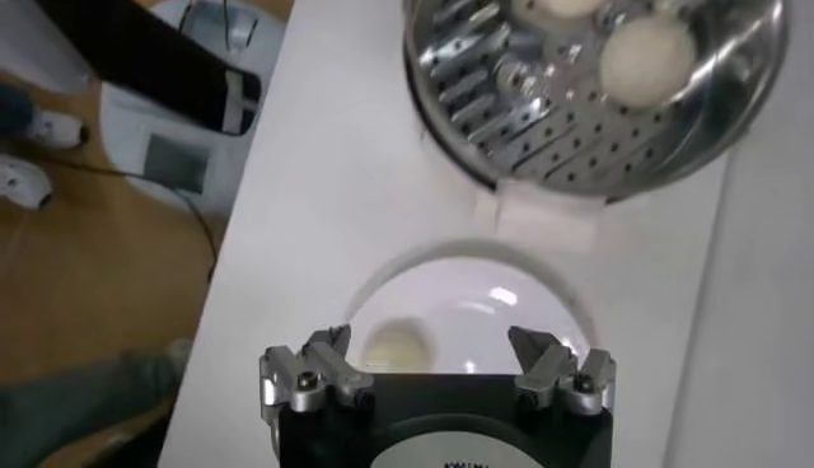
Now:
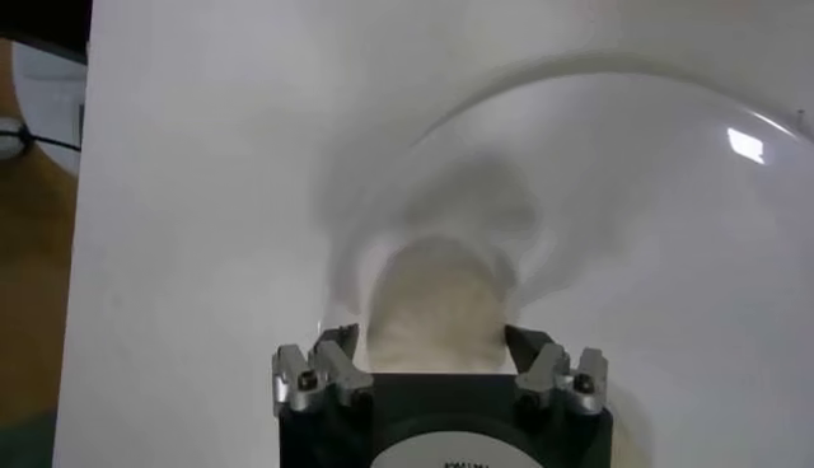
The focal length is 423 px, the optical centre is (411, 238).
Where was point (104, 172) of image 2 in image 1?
[233, 249]
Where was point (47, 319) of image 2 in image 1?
[66, 292]
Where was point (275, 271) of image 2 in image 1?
[313, 318]
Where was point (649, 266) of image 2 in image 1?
[496, 350]
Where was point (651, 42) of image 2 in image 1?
[518, 242]
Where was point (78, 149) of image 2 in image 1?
[138, 167]
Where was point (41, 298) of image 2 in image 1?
[65, 273]
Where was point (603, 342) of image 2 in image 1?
hidden
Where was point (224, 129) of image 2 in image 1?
[301, 240]
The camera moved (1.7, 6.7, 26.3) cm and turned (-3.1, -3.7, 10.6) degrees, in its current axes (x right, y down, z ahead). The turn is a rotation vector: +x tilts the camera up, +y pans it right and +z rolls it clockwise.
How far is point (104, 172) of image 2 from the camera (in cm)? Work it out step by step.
In image 1: (233, 249)
Lens distortion: small
Corrected for the turn = (233, 249) rotated by (3.1, 3.7, -10.6) degrees = (267, 255)
Disparity in x = 267 - 104 = 163 px
Pixels from centre = 267 - 411 = -144 px
Depth = (focal length * move right - pixels from centre * move ahead) / disparity = (423 * 1.7 - (-144) * 26.3) / 163 = (719.1 - (-3787.2)) / 163 = 4506.3 / 163 = 27.6 cm
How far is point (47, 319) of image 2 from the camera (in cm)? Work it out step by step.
In image 1: (66, 292)
Lens distortion: small
Corrected for the turn = (66, 292) rotated by (3.1, 3.7, -10.6) degrees = (125, 324)
Disparity in x = 125 - 47 = 78 px
Pixels from centre = 125 - 411 = -286 px
Depth = (focal length * move right - pixels from centre * move ahead) / disparity = (423 * 1.7 - (-286) * 26.3) / 78 = (719.1 - (-7521.8)) / 78 = 8240.9 / 78 = 105.7 cm
